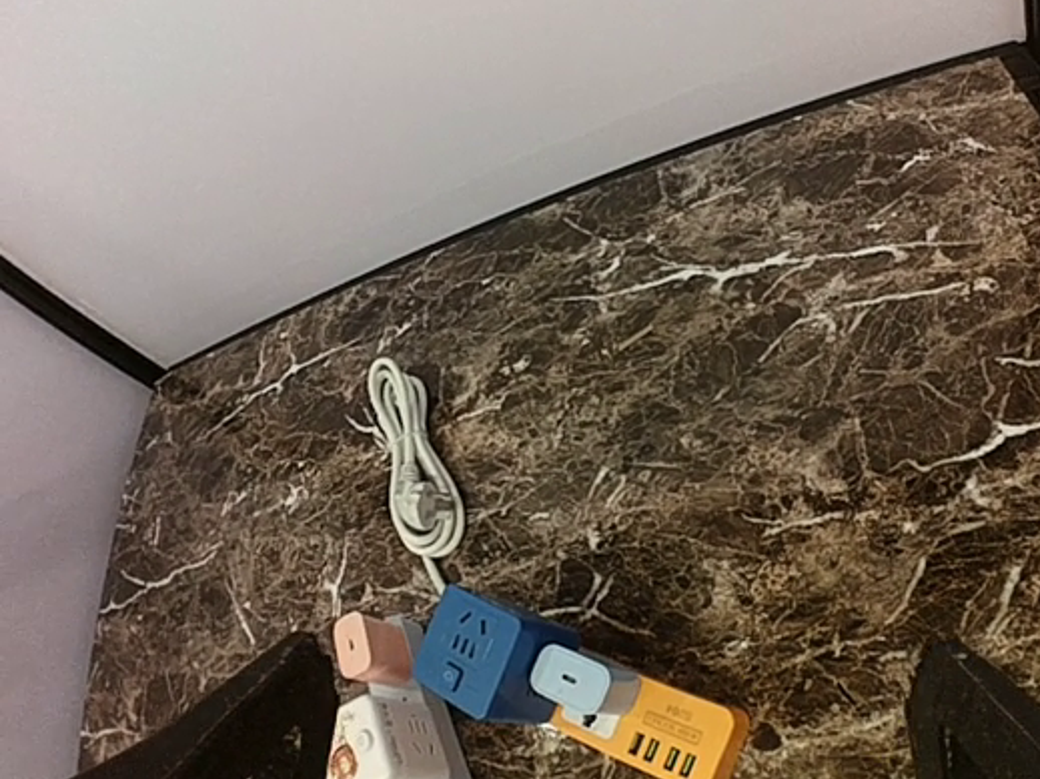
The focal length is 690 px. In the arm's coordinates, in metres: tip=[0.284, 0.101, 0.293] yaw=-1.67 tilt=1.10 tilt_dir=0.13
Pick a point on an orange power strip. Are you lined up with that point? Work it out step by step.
Orange power strip: at (684, 739)
Where the gripper would land if lowered vertically: (852, 720)
Gap right in the image: about -0.084 m
Gap up in the image: about -0.003 m
Image right, in the arm's axes = (cos(yaw), sin(yaw)) = (cos(-1.67), sin(-1.67)) = (-0.099, -0.995)
Image up, in the arm's axes = (-sin(yaw), cos(yaw)) = (0.995, -0.099)
Move = gap right * image right + gap up * image up = -0.084 * (-0.099, -0.995) + (-0.003) * (0.995, -0.099) = (0.005, 0.084) m
Goal = tip + move = (0.284, 0.101) + (0.005, 0.084) = (0.289, 0.185) m
Distance to move = sqrt(0.005^2 + 0.084^2) = 0.084 m
Lined up (within 0.02 m)? 0.084 >= 0.02, so no
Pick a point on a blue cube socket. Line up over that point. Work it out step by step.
Blue cube socket: at (477, 653)
Where the gripper would land if lowered vertically: (852, 720)
Gap right in the image: about -0.173 m
Gap up in the image: about 0.040 m
Image right, in the arm's axes = (cos(yaw), sin(yaw)) = (cos(-1.67), sin(-1.67)) = (-0.099, -0.995)
Image up, in the arm's axes = (-sin(yaw), cos(yaw)) = (0.995, -0.099)
Move = gap right * image right + gap up * image up = -0.173 * (-0.099, -0.995) + 0.040 * (0.995, -0.099) = (0.057, 0.168) m
Goal = tip + move = (0.284, 0.101) + (0.057, 0.168) = (0.341, 0.269) m
Distance to move = sqrt(0.057^2 + 0.168^2) = 0.177 m
Lined up to begin with (within 0.02 m)? 0.177 >= 0.02, so no
